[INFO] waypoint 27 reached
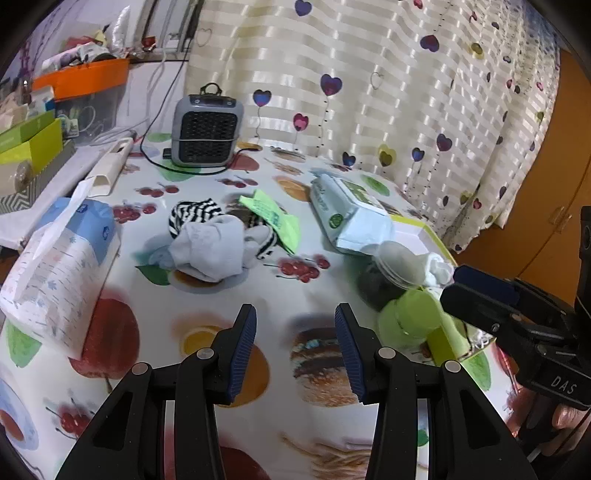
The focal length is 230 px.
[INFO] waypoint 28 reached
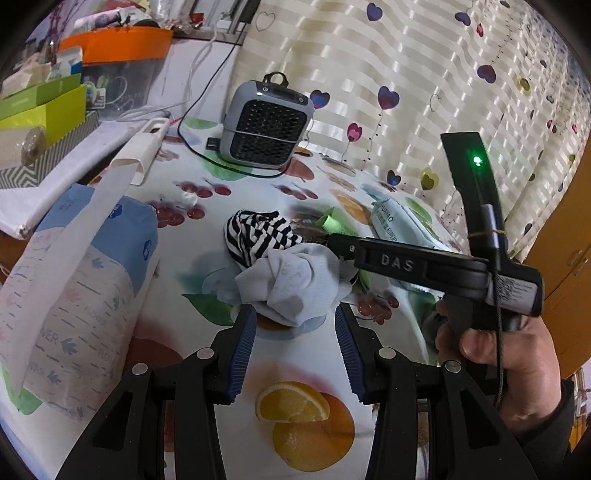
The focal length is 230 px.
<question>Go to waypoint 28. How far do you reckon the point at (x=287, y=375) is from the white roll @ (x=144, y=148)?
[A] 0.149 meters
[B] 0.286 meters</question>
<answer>[B]</answer>
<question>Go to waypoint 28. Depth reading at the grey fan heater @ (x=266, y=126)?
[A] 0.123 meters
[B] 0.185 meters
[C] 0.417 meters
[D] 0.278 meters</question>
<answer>[D]</answer>
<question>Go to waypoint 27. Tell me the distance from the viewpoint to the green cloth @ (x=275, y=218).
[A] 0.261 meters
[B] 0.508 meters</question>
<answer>[A]</answer>
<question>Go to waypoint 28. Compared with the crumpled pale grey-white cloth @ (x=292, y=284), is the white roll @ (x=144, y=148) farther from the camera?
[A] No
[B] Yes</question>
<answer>[B]</answer>
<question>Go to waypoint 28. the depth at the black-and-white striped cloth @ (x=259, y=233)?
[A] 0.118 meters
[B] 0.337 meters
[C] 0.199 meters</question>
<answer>[C]</answer>
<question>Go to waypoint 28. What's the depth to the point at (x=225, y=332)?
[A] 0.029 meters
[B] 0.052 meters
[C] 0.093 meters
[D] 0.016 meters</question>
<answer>[C]</answer>
